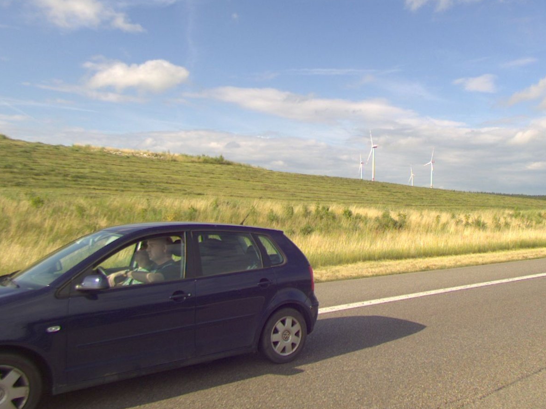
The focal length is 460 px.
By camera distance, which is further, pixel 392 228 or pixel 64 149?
pixel 64 149

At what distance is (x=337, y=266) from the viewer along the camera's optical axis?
15.0 m

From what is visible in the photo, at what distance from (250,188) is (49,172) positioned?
63.4 ft

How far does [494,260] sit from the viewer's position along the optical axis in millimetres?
15654

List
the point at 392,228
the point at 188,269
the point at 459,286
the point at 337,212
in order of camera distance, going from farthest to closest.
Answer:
the point at 337,212 → the point at 392,228 → the point at 459,286 → the point at 188,269

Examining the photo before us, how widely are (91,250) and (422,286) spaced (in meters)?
7.15

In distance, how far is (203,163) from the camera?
3080 inches

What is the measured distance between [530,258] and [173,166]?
52153 millimetres

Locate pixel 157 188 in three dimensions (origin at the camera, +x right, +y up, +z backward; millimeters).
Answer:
(-10208, 1373, -43068)

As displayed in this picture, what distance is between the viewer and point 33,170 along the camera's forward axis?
42247mm

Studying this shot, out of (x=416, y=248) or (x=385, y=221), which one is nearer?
(x=416, y=248)

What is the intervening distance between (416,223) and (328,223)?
26.2 ft

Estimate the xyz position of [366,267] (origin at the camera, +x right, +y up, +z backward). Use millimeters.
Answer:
(2932, -1913, -14159)

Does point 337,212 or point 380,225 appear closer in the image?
point 380,225

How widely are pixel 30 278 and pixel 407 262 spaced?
1308 centimetres

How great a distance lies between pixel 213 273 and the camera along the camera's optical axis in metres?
4.44

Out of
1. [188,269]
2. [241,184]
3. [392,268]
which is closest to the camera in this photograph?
[188,269]

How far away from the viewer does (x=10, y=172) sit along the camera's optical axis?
130ft

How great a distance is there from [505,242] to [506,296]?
15531mm

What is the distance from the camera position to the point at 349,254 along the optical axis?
16.2 meters

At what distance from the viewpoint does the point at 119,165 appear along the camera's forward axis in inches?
2178

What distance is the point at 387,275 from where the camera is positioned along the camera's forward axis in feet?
39.1

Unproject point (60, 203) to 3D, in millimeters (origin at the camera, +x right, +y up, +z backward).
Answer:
(-11657, 26, -27099)
